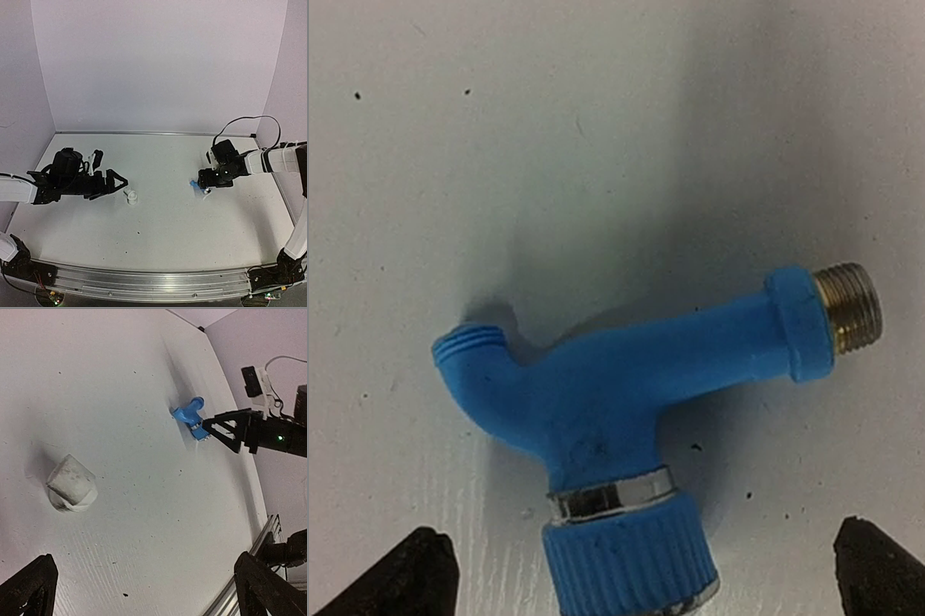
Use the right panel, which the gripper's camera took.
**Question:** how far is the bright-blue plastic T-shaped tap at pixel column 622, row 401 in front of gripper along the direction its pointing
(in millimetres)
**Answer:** ~30 mm.

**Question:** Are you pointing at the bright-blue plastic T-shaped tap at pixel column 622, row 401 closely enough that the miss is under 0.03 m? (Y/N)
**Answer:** Y.

